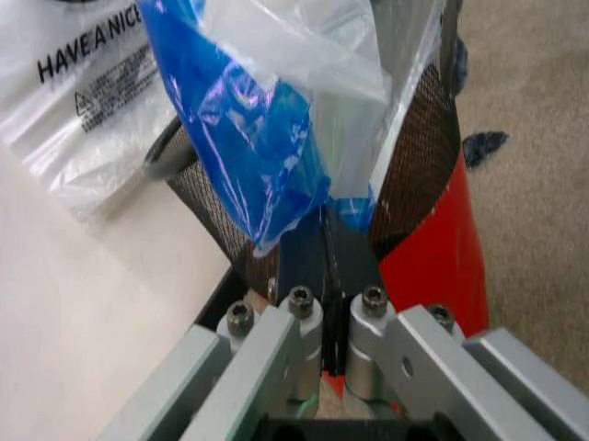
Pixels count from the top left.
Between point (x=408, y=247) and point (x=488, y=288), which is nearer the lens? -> point (x=408, y=247)
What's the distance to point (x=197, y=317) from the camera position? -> roughly 18.5 inches
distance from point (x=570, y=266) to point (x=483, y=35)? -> roughly 18.6 inches
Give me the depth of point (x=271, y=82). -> roughly 4.2 inches
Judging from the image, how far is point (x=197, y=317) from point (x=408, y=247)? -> roughly 15.1 inches
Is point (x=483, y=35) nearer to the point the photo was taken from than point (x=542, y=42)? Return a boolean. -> false
